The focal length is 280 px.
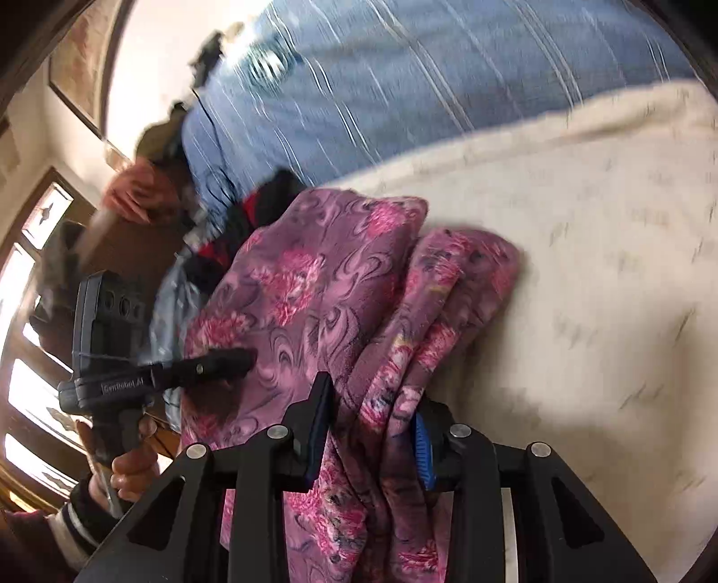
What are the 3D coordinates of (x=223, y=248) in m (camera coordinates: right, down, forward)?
(-0.325, -0.129, 0.581)

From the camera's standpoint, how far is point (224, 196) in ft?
2.04

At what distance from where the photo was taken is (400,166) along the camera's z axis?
34.7 centimetres

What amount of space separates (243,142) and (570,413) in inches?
25.40

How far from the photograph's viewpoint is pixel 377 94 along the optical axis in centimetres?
29.8

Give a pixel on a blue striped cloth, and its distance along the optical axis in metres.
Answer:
[404, 76], 0.262 metres

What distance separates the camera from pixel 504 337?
5.50 inches

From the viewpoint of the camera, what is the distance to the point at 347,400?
0.11 meters

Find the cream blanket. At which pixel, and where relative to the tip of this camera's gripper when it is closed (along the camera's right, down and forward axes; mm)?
(583, 251), offset (138, -69, 0)

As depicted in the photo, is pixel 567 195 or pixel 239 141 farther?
pixel 239 141

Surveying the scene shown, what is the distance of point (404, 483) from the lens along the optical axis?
0.09m

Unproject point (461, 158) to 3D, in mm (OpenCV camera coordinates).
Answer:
(118, -172, 280)

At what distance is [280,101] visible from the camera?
36.8 centimetres

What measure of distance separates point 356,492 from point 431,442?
45 millimetres

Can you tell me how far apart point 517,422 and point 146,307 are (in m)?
0.92

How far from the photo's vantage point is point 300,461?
7.0 centimetres

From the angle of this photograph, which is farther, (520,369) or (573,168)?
(573,168)

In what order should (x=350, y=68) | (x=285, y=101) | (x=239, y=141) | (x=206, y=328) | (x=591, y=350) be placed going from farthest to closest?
(x=239, y=141)
(x=285, y=101)
(x=350, y=68)
(x=206, y=328)
(x=591, y=350)

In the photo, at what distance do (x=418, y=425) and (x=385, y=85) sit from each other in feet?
1.26
